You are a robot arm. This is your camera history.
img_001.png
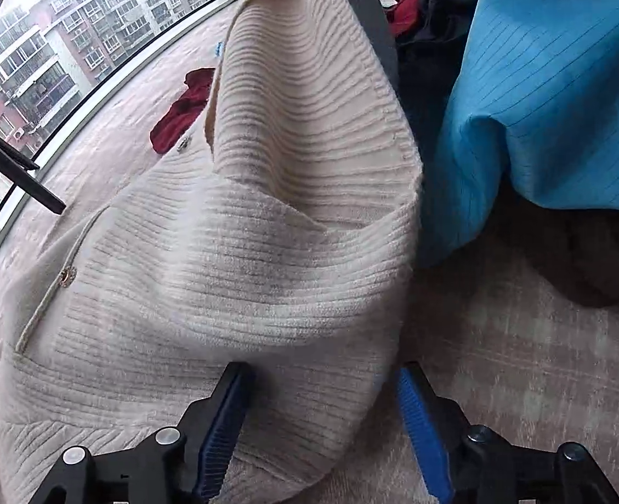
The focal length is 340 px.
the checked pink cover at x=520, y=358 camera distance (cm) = 14.1
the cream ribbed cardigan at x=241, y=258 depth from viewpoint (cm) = 11.2
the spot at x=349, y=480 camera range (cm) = 13.1
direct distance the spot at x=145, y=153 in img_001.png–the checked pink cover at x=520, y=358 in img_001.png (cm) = 36.8
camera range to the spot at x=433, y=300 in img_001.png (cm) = 17.0
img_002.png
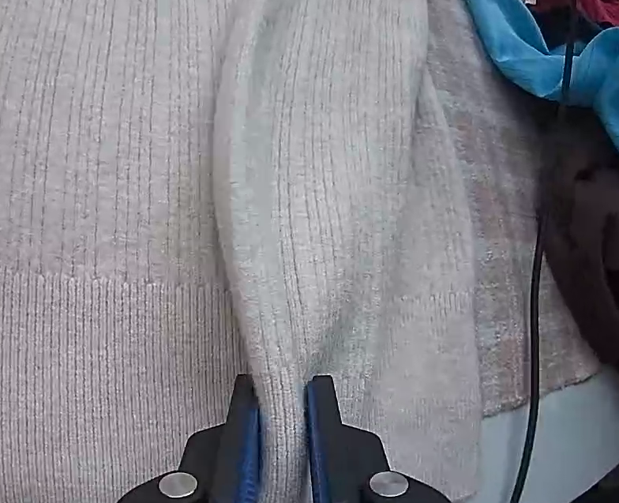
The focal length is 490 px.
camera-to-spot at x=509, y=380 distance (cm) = 19.1
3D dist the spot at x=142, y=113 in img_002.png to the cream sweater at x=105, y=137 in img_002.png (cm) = 1.5
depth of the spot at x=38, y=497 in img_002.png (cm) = 9.9
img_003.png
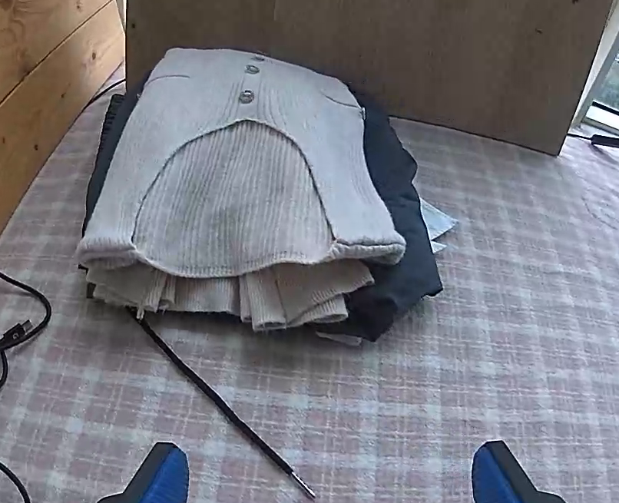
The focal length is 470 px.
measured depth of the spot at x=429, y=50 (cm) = 48.1
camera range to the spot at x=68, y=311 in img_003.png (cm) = 31.5
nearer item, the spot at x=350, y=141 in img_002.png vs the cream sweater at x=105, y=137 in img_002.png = cream sweater at x=105, y=137 in img_002.png
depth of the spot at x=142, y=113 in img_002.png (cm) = 14.3
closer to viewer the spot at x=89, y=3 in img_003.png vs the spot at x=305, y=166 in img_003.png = spot at x=305, y=166 in img_003.png
